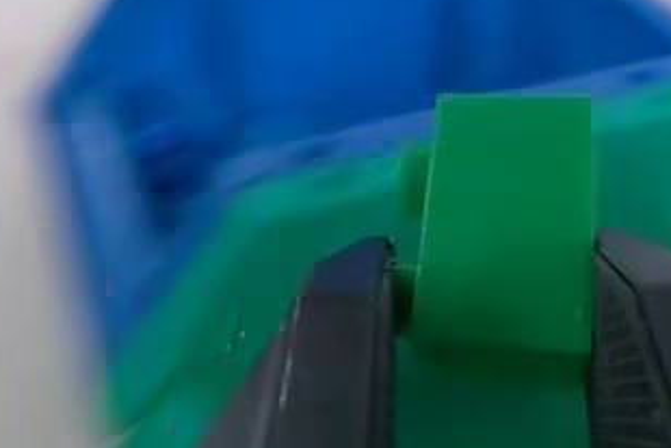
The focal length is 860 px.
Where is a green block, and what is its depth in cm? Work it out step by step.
Pixel: (501, 228)
Edge pixels: (422, 222), (593, 231)
Size in pixels = sqrt((593 - 422)**2 + (231 - 222)**2) = 171 px
Real size ~ 1.9 cm
Distance = focal length * real size / size in pixels = 860 * 1.9 / 171 = 9.6 cm
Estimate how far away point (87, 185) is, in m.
0.23
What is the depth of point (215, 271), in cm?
16.7
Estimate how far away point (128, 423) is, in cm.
16.9
